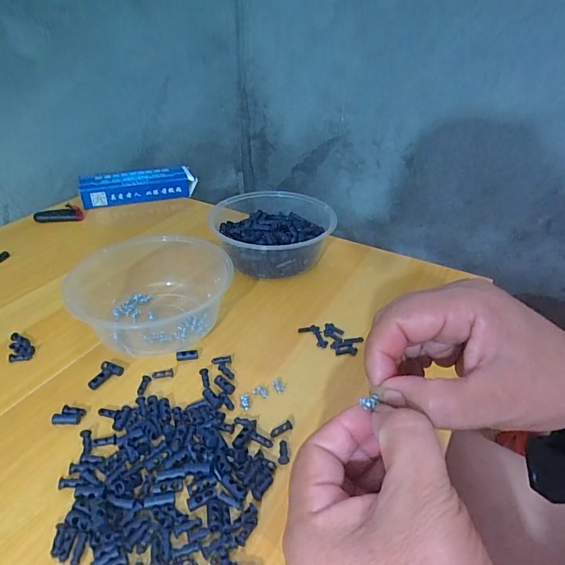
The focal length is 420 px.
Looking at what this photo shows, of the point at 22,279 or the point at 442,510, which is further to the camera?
the point at 22,279

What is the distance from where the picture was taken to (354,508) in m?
0.166

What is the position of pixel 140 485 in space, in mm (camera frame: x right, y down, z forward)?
(-90, 129, 266)

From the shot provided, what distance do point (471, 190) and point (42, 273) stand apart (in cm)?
75.6

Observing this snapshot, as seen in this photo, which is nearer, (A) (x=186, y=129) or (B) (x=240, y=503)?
(B) (x=240, y=503)

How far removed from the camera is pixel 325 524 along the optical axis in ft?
0.531

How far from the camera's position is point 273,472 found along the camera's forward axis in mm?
276

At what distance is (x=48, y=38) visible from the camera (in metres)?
0.504

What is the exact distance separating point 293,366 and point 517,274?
2.182 ft

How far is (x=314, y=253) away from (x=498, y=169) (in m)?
0.521

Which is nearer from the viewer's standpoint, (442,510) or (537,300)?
(442,510)

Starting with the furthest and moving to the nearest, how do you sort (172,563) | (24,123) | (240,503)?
1. (24,123)
2. (240,503)
3. (172,563)

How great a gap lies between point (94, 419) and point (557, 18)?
0.841 m

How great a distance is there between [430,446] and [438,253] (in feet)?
2.592

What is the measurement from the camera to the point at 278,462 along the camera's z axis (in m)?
0.283

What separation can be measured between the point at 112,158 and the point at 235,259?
35.8 cm

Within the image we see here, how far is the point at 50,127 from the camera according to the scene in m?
0.569

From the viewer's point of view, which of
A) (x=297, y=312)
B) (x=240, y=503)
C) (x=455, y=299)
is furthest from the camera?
(x=297, y=312)

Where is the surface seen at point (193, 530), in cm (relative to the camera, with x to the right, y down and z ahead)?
(-5.2, 14.4, 24.4)

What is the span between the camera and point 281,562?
23.6cm

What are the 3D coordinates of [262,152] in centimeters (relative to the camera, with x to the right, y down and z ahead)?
(-4.6, -29.1, 94.1)

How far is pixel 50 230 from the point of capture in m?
0.547

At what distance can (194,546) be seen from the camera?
0.238 meters
